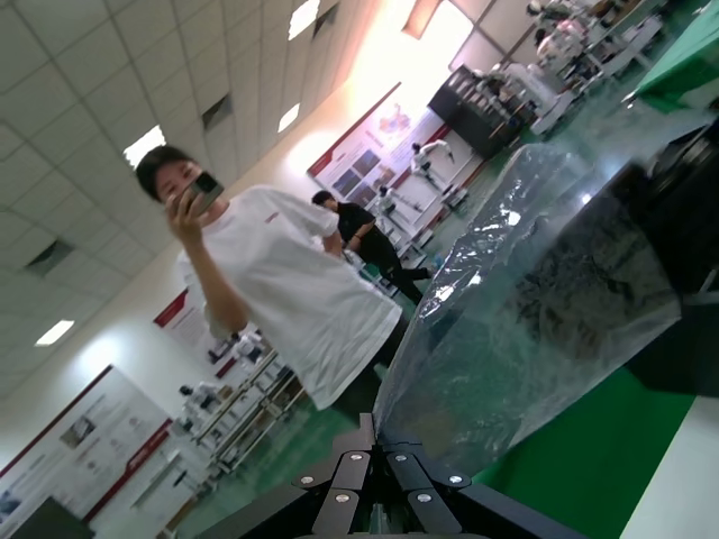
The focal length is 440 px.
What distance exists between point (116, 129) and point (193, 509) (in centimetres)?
622.2

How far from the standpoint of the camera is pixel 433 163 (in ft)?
29.394

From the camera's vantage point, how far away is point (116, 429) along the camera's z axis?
766.3 centimetres

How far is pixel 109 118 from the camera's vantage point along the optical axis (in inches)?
175.27

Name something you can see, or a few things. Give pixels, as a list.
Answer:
- bag [528, 303]

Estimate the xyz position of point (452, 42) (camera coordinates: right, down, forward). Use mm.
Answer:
(1947, -4600, 8925)

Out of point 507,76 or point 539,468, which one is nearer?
point 539,468

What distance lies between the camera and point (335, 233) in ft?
5.052

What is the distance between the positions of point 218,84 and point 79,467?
6725mm

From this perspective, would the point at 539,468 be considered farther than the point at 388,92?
No

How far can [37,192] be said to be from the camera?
14.433 feet

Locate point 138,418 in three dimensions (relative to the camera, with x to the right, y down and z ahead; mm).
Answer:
(-3868, 2674, 7763)

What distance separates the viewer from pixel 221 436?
23.462ft

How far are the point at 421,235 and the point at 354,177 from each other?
181.3 centimetres

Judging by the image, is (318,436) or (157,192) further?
(318,436)

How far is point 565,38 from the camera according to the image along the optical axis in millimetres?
5697

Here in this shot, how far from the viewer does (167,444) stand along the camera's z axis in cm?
774.3

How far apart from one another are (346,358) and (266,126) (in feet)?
24.202
